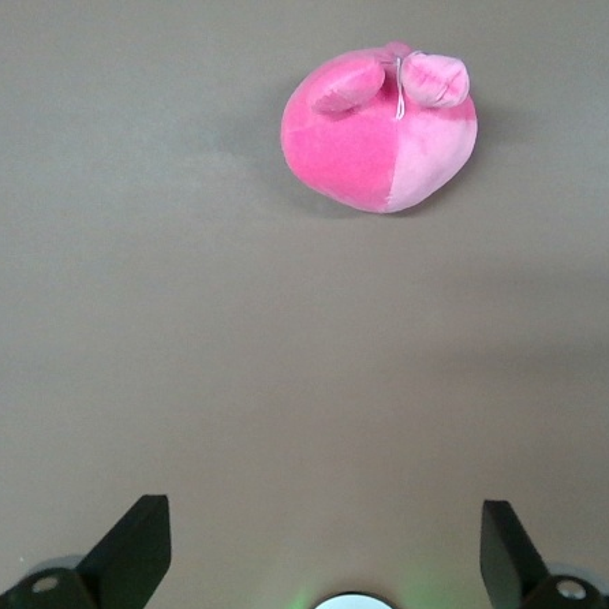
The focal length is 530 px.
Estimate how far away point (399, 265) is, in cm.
59.9
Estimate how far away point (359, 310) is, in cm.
61.3
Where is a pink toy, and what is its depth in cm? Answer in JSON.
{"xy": [380, 122], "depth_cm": 43.4}
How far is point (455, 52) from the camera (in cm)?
54.5
